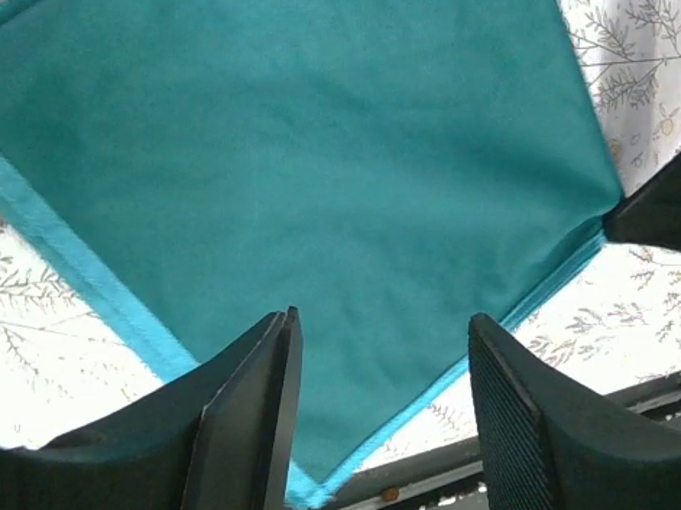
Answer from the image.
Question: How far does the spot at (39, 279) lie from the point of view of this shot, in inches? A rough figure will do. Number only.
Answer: 9

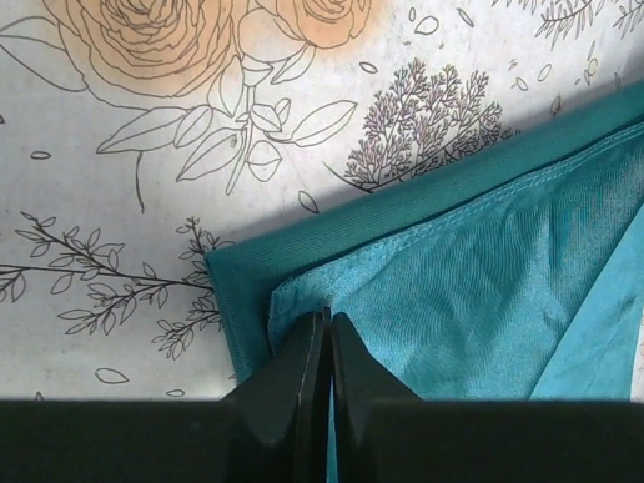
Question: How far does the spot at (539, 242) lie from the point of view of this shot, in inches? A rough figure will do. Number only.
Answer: 8

